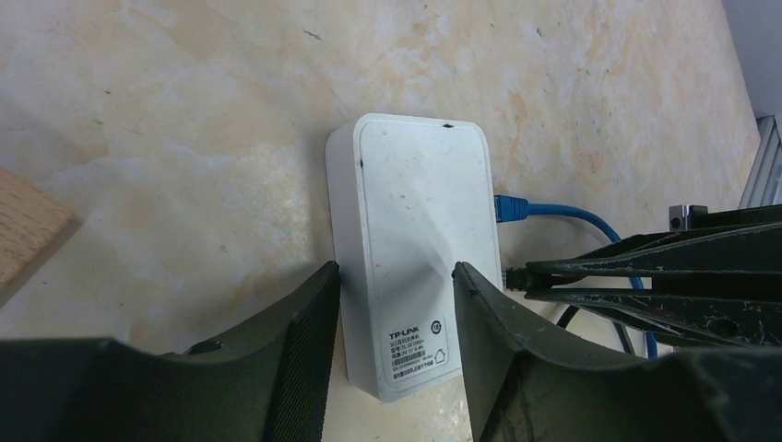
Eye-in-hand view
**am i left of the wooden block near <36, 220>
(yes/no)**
no

